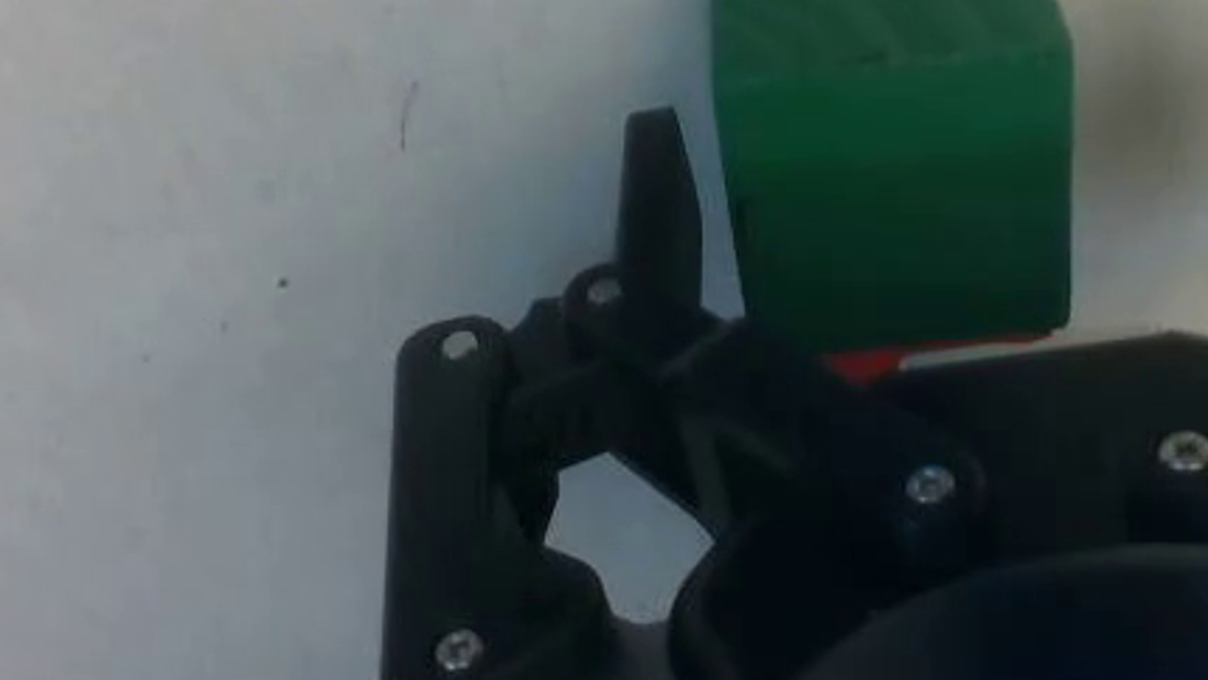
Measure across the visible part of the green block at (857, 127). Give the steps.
True size ~ 4.5 cm
Endpoints: (724, 140), (1071, 107)
Apparent size = sqrt((1071 - 724)**2 + (140 - 107)**2) = 349 px
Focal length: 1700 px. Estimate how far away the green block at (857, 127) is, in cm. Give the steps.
Distance = focal length * true size / apparent size = 1700 * 4.5 / 349 = 21.9 cm
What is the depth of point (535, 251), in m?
0.301
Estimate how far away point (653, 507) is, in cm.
34.3
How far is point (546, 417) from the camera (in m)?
0.180
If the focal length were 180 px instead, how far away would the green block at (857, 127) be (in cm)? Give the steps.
Distance = focal length * true size / apparent size = 180 * 4.5 / 349 = 2.3 cm
